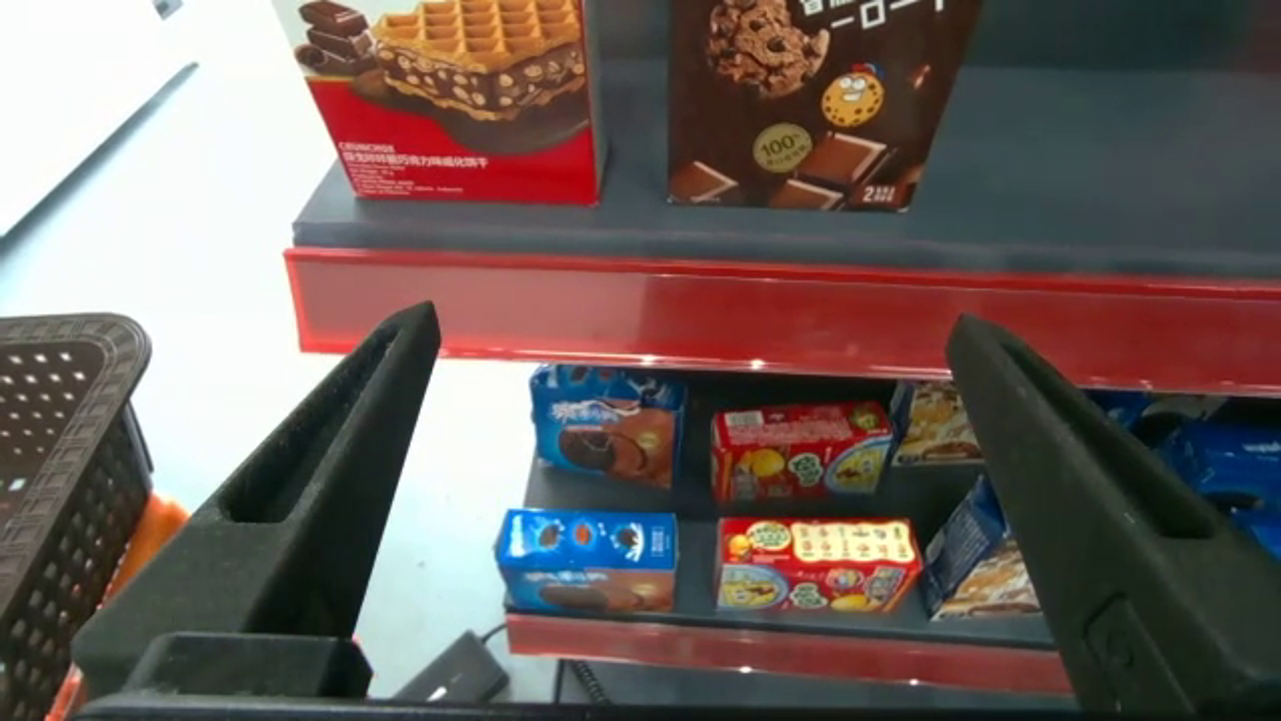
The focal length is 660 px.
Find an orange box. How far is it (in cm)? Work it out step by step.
Pixel: (807, 563)
Opposite edges: (717, 565), (919, 565)
Apparent size = 919 − 717 = 202 px
Physical size ≈ 15.3 cm
Distance from the camera = focal length × physical size ÷ apparent size = 660 × 15.3 ÷ 202 = 50.0 cm
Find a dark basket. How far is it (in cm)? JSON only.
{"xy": [73, 357], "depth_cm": 30.3}
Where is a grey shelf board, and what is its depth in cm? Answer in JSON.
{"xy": [917, 493], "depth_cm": 61.4}
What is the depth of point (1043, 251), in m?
0.235
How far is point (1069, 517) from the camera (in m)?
0.089
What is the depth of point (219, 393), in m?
1.362
